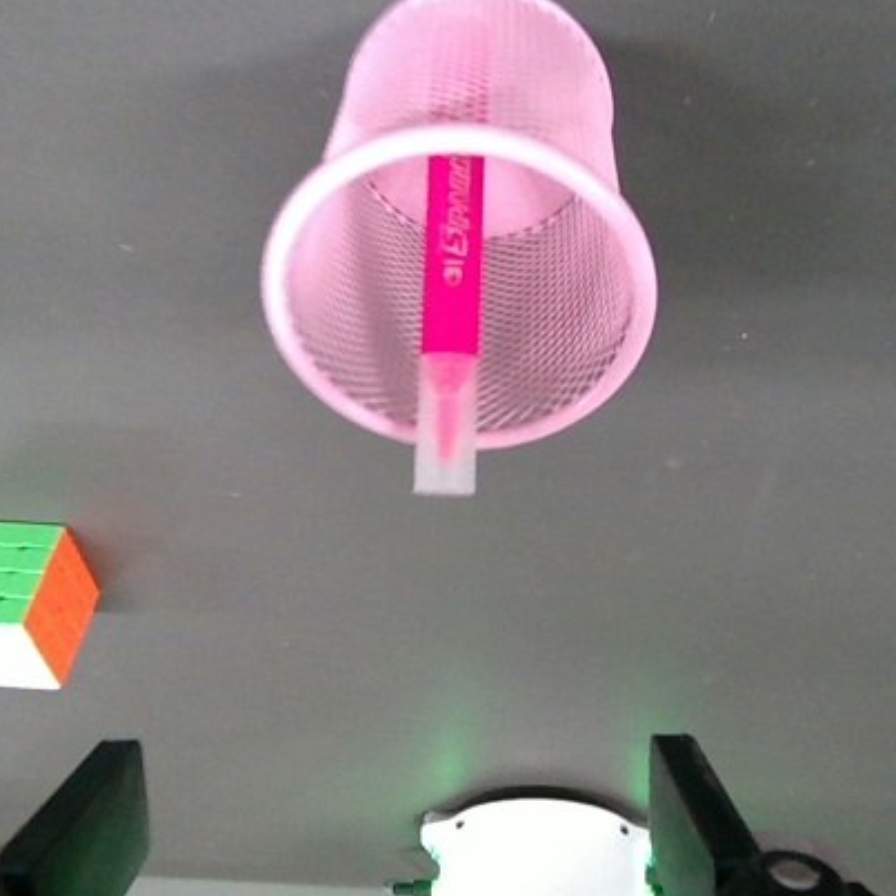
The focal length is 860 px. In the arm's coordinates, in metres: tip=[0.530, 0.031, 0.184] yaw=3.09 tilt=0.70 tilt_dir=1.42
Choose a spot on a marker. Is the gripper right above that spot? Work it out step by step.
Marker: pixel (452, 283)
Spot straight below the gripper: (437, 493)
Offset right in the image ≈ 0.002 m
Offset up in the image ≈ 0.040 m
Image right, in the arm's axes = (cos(yaw), sin(yaw)) = (cos(3.09), sin(3.09)) = (-0.999, 0.052)
Image up, in the arm's axes = (-sin(yaw), cos(yaw)) = (-0.052, -0.999)
Move = offset right * image right + offset up * image up = 0.002 * (-0.999, 0.052) + 0.040 * (-0.052, -0.999) = (-0.004, -0.040) m
New position = tip + move = (0.530, 0.031) + (-0.004, -0.040) = (0.526, -0.009) m
Distance to move = sqrt((-0.004)^2 + (-0.040)^2) = 0.040 m
Lined up (within 0.02 m)? 0.040 >= 0.02, so no
